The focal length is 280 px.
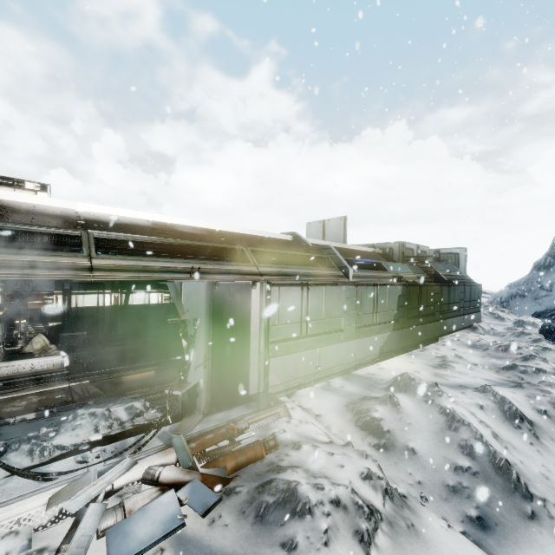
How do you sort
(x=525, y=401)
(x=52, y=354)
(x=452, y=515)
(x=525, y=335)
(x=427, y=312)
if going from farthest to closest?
1. (x=525, y=335)
2. (x=427, y=312)
3. (x=52, y=354)
4. (x=525, y=401)
5. (x=452, y=515)

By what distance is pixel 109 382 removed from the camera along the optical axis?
8.23m

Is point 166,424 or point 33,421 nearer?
point 166,424

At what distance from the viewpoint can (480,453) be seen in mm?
5168

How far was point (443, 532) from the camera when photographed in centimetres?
403

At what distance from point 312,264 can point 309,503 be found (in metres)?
7.93

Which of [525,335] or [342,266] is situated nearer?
[342,266]

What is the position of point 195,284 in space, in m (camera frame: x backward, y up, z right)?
(-5.00, -0.12, -1.48)

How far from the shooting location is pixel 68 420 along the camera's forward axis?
5.03 meters

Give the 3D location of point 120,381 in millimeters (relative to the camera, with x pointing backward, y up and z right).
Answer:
(-8320, -3133, -4693)

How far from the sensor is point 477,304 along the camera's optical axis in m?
17.8

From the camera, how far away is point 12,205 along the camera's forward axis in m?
5.73

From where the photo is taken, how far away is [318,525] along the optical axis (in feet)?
10.6

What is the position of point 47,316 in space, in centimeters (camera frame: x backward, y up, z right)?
(-1059, -151, -878)

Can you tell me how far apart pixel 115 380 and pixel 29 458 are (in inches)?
179

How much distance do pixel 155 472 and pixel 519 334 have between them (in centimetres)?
1901

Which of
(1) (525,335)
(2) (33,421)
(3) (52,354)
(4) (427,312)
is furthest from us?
(1) (525,335)

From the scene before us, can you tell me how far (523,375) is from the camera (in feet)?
32.0

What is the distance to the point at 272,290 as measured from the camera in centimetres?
676

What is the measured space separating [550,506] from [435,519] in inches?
78.1

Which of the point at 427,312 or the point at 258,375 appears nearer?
the point at 258,375

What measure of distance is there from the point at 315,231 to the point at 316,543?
1827 cm

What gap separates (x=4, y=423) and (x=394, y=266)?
13451 mm
